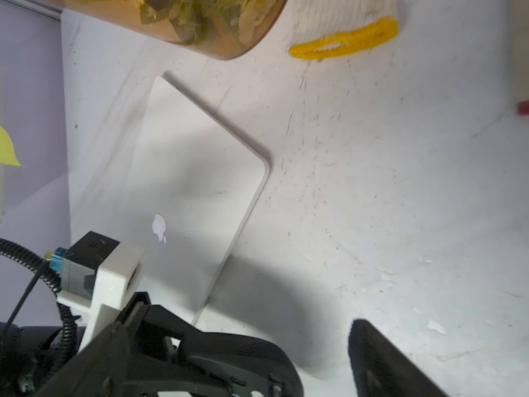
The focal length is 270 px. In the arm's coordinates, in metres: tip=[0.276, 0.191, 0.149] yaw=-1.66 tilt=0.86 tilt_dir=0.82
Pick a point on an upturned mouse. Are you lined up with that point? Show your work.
Upturned mouse: at (241, 357)
Where the gripper would land if lowered vertically: (364, 261)
Offset right in the picture ≈ -0.061 m
Offset up in the picture ≈ -0.062 m
Picture right, in the arm's axes = (cos(yaw), sin(yaw)) = (cos(-1.66), sin(-1.66)) = (-0.089, -0.996)
Picture up, in the arm's axes = (-sin(yaw), cos(yaw)) = (0.996, -0.089)
Move = offset right × picture right + offset up × picture up = -0.061 × (-0.089, -0.996) + (-0.062) × (0.996, -0.089) = (-0.056, 0.066) m
Goal = tip + move = (0.276, 0.191) + (-0.056, 0.066) = (0.220, 0.257) m
Length of the move = √((-0.056)² + 0.066²) = 0.087 m
Lined up (within 0.02 m)? 0.087 ≥ 0.02, so no
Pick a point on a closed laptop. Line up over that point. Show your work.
Closed laptop: at (195, 171)
Where the gripper would land if lowered vertically: (364, 261)
Offset right in the picture ≈ -0.173 m
Offset up in the picture ≈ 0.065 m
Picture right, in the arm's axes = (cos(yaw), sin(yaw)) = (cos(-1.66), sin(-1.66)) = (-0.089, -0.996)
Picture up, in the arm's axes = (-sin(yaw), cos(yaw)) = (0.996, -0.089)
Move = offset right × picture right + offset up × picture up = -0.173 × (-0.089, -0.996) + 0.065 × (0.996, -0.089) = (0.080, 0.167) m
Goal = tip + move = (0.276, 0.191) + (0.080, 0.167) = (0.356, 0.358) m
Length of the move = √(0.080² + 0.167²) = 0.185 m
Lined up already (within 0.02 m)? 0.185 ≥ 0.02, so no
